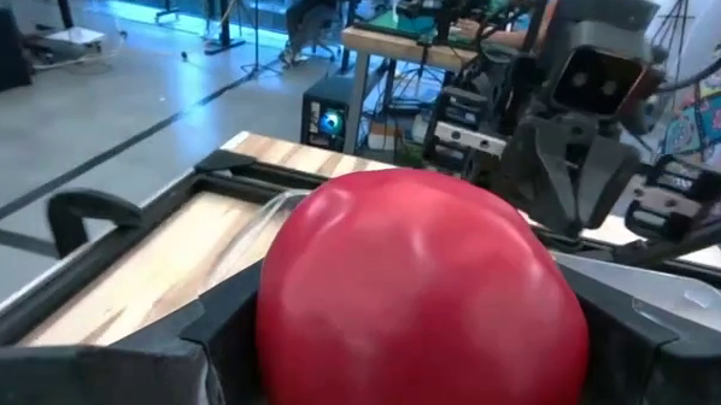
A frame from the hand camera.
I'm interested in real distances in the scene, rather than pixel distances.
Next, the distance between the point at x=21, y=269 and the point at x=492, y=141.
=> 177.1 cm.
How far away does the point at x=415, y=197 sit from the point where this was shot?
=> 7.5 cm.
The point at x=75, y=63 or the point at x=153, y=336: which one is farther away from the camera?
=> The point at x=75, y=63.
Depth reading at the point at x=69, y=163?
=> 204.0 cm.
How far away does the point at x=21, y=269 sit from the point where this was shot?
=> 141.7 cm.
